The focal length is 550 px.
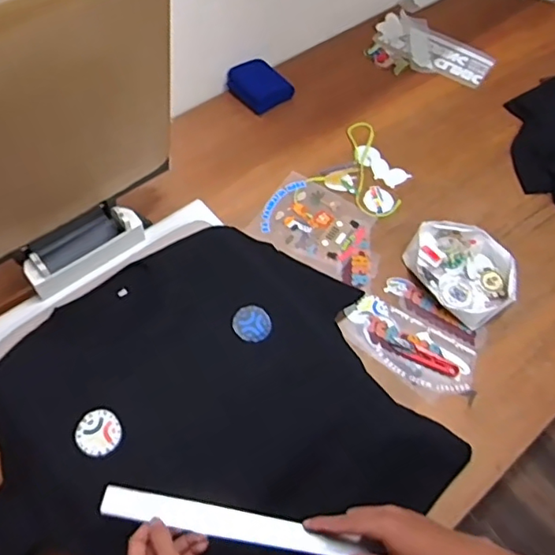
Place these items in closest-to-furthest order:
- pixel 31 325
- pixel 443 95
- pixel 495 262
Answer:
pixel 31 325
pixel 495 262
pixel 443 95

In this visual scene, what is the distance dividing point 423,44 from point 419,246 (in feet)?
1.976

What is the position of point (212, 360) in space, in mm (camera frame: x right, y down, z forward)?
(-89, 114, 765)

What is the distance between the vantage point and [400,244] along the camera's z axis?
102.0 cm

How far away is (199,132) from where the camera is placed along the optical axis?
1.140 m

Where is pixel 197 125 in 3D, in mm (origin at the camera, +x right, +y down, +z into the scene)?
(-168, -320, 1150)

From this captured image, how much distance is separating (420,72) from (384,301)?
614 mm

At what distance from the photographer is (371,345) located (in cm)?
92.6

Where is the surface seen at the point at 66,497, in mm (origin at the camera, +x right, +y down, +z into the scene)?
(-267, 278, 710)

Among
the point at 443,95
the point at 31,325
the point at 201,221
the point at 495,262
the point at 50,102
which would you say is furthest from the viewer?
the point at 443,95

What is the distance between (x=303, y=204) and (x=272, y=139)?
0.180m

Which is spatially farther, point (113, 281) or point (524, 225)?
point (524, 225)

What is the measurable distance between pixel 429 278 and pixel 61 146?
2.091 feet

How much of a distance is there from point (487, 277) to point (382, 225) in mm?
210

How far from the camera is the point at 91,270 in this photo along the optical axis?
84.1 cm

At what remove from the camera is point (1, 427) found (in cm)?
74.7

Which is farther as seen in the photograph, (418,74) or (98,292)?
(418,74)

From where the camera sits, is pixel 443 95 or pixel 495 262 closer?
pixel 495 262

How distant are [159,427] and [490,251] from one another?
64.7 cm

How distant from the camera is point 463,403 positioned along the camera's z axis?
2.917ft

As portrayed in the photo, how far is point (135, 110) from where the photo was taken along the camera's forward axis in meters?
0.759

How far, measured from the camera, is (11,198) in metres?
0.731

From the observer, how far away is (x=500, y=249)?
3.245 ft
